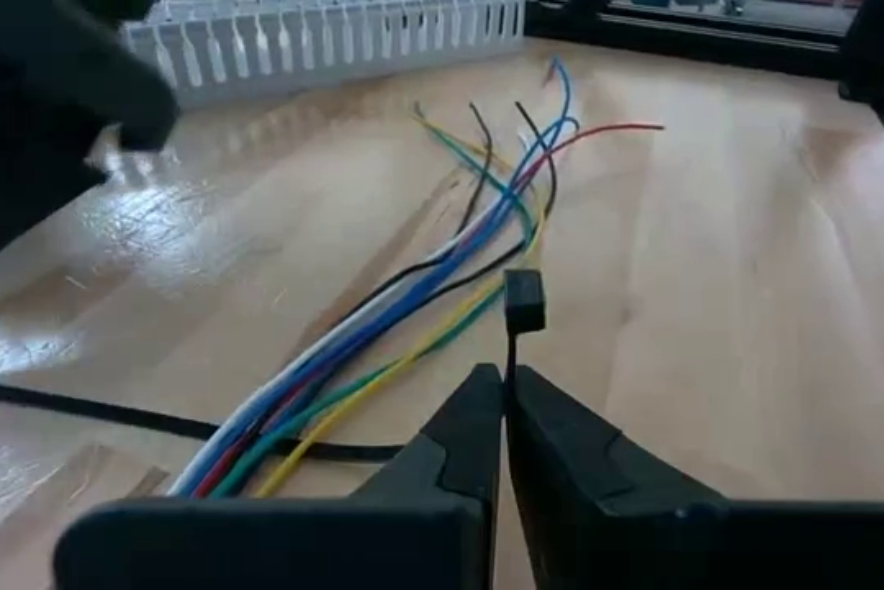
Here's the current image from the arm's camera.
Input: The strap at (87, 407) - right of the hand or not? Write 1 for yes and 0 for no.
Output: 0
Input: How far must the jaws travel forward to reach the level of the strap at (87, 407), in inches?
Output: 1.8 inches
